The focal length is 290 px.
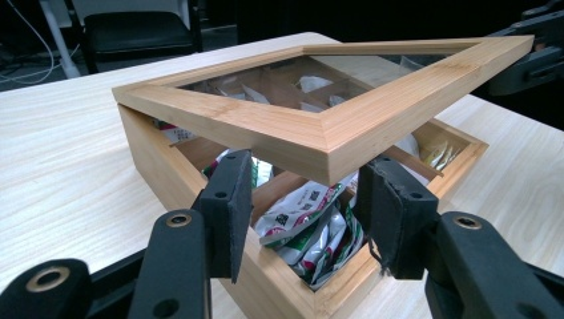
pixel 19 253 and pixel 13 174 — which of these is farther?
pixel 13 174

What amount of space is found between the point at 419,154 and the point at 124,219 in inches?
10.73

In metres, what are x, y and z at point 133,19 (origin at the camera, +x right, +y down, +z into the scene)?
(-0.642, -0.608, 1.241)

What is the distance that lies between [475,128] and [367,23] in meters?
0.935

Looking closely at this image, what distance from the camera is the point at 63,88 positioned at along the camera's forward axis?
392mm

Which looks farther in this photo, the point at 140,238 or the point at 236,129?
the point at 140,238

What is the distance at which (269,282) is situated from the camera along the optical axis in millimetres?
139

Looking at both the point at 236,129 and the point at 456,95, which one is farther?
the point at 456,95

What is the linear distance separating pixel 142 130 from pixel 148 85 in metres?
0.045

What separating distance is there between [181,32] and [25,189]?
3.589 feet

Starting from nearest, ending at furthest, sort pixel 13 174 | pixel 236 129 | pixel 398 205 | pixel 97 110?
pixel 398 205
pixel 236 129
pixel 13 174
pixel 97 110

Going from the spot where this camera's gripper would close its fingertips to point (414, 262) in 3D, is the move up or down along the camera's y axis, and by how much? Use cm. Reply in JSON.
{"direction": "down", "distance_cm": 1.9}

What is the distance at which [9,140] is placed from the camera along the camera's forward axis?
30.1 centimetres

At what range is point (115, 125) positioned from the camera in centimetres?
33.8

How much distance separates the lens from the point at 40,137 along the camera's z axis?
0.309m

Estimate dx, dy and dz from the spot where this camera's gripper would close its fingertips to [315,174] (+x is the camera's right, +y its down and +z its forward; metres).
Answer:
(0.001, -0.003, -0.027)

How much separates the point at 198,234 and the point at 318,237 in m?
0.113

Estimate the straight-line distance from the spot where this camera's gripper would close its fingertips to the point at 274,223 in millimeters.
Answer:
56

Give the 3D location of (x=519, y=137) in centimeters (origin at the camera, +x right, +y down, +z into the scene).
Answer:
(33.9, -3.1, 40.8)

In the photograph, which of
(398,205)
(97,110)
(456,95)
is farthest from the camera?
(97,110)

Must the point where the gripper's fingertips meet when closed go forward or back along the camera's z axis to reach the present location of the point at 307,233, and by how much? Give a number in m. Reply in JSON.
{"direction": "forward", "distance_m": 0.049}

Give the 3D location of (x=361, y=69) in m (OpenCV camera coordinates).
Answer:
(0.073, -0.083, 0.265)

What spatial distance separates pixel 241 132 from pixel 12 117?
1.225 ft

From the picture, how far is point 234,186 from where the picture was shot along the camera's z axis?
0.077 meters

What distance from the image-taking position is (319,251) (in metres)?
0.159

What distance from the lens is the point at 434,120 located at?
27.6 cm

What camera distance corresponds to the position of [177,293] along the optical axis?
1.92 inches
